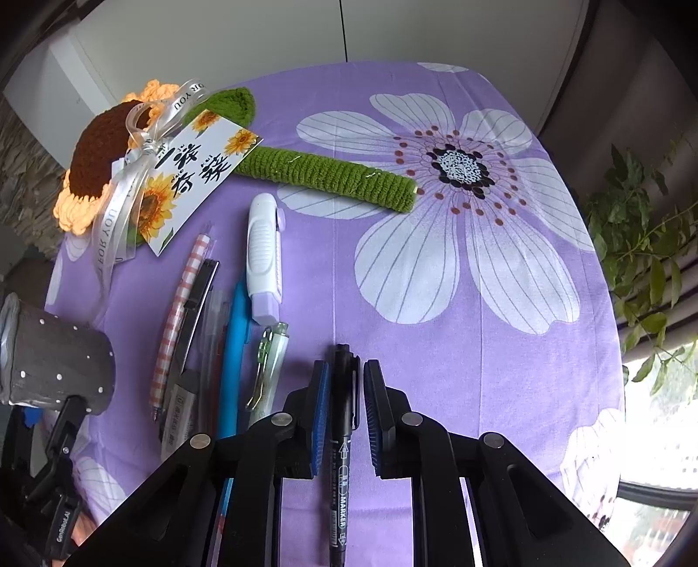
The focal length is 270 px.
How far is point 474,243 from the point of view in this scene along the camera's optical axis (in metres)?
0.151

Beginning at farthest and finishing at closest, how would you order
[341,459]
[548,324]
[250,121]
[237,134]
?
[250,121]
[237,134]
[548,324]
[341,459]

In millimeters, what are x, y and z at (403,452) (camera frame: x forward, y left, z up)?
(70, -17, -46)

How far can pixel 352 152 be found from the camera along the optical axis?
0.595 ft

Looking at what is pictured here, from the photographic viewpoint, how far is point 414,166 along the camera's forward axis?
17.4 cm

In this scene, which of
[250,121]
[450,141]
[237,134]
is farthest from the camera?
[250,121]

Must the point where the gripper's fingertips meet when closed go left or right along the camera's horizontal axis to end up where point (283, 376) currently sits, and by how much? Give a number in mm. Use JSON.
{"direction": "left", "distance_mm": 34}

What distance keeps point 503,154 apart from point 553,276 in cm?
11.2

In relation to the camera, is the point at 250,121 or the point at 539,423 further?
the point at 250,121

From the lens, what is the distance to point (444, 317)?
13.9cm

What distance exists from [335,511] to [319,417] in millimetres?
68

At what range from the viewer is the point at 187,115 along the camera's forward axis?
17.1 cm

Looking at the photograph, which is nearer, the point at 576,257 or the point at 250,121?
the point at 576,257

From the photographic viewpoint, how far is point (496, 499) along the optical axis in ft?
0.147

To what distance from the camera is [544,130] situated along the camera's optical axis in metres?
0.508

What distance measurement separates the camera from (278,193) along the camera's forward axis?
0.174m

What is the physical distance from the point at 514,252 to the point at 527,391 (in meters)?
0.087

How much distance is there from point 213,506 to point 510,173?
0.842 feet

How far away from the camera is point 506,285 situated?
5.57 inches

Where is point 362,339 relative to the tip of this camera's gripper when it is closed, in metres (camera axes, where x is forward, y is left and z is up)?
(0.010, -0.007, 0.015)

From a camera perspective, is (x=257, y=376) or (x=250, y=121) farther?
(x=250, y=121)

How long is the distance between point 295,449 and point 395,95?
290 millimetres

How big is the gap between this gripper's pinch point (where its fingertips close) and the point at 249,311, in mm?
61

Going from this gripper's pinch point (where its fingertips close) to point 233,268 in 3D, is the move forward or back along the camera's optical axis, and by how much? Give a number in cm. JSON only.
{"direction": "forward", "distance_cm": 2.8}

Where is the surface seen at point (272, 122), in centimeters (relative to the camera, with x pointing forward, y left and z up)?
(20.5, 6.9, 16.3)

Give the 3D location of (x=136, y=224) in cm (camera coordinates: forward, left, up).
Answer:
(14.8, 15.4, 5.4)

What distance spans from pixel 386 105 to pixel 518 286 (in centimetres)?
19.6
